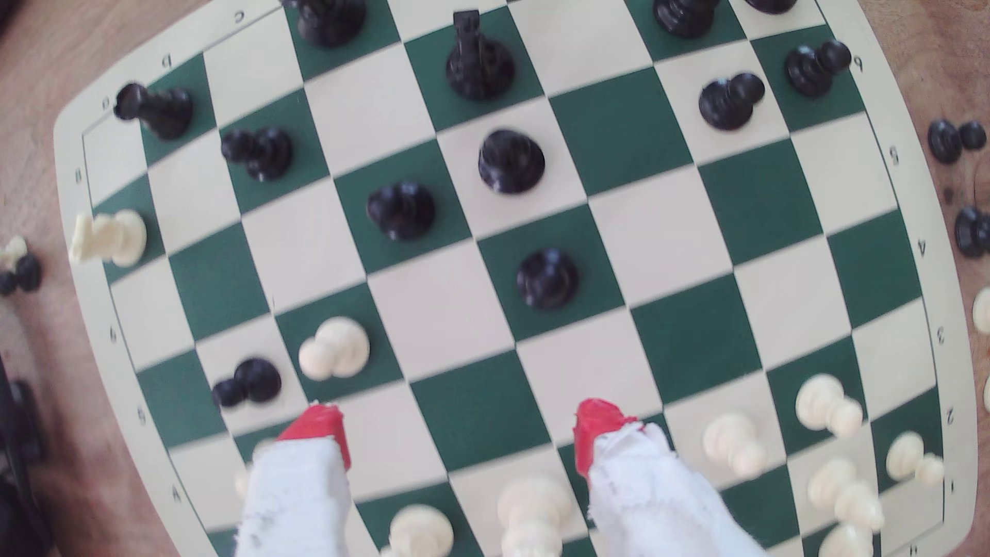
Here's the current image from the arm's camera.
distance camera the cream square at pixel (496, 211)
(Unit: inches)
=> About 7.8 in.
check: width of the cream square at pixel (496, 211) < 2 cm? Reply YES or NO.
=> NO.
